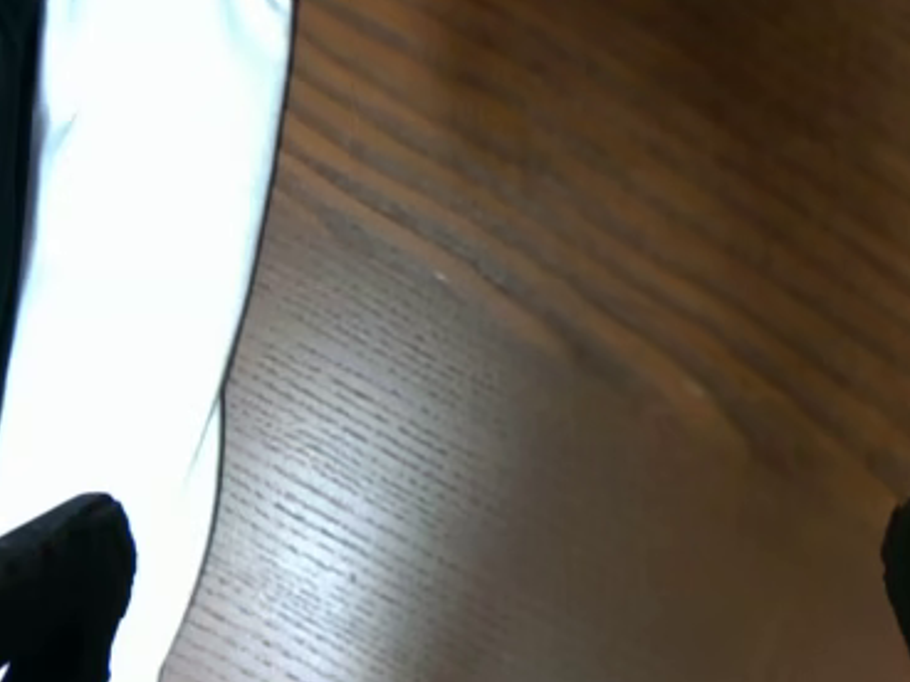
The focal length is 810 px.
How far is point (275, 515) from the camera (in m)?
0.235
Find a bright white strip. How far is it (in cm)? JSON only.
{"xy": [149, 176], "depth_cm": 21.2}
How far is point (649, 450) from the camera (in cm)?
23.4
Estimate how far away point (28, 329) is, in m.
0.216
